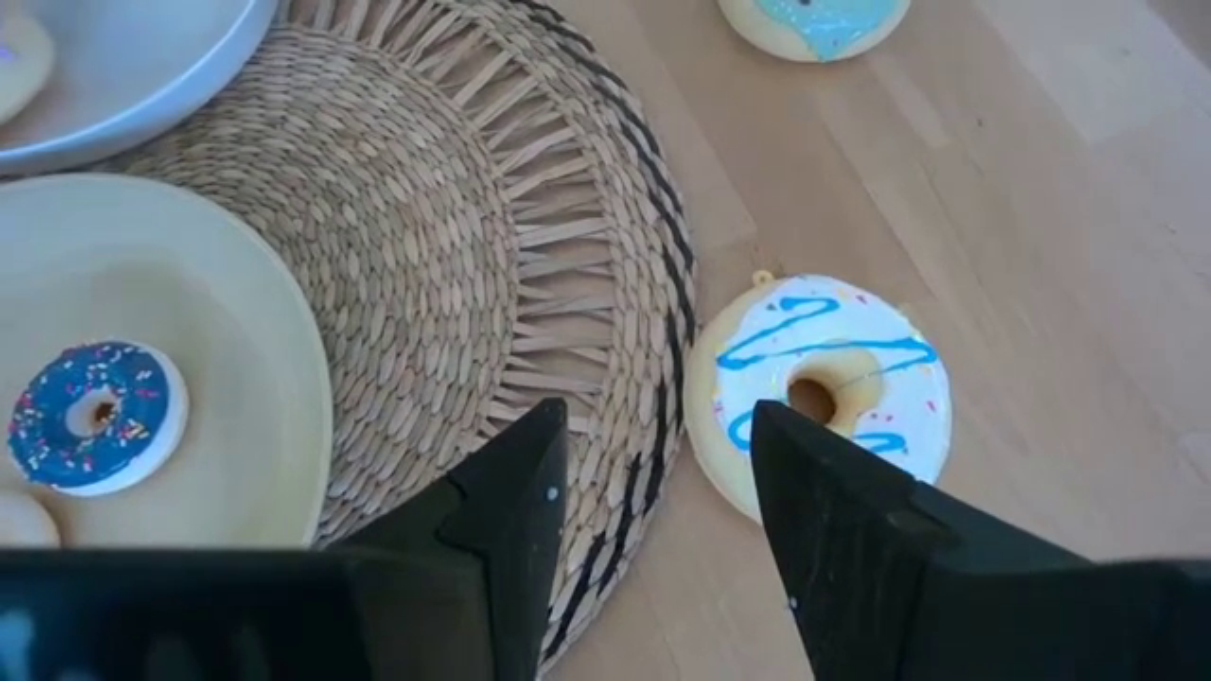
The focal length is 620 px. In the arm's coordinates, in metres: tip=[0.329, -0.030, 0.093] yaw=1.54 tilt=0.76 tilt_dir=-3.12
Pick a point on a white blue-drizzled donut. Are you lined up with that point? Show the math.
White blue-drizzled donut: pixel (831, 388)
Where the gripper would land if it went straight down: (651, 513)
Offset right in the picture ≈ 0.059 m
Offset up in the picture ≈ 0.037 m
Picture right, in the arm's axes = (cos(yaw), sin(yaw)) = (cos(1.54), sin(1.54)) = (0.031, 1.000)
Picture up, in the arm's axes = (-sin(yaw), cos(yaw)) = (-1.000, 0.031)
Move = offset right × picture right + offset up × picture up = 0.059 × (0.031, 1.000) + 0.037 × (-1.000, 0.031) = (-0.035, 0.060) m
Target = tip + move = (0.329, -0.030) + (-0.035, 0.060) = (0.294, 0.030) m
Length of the move = √((-0.035)² + 0.060²) = 0.069 m
Lined up (within 0.02 m)? 0.069 ≥ 0.02, so no
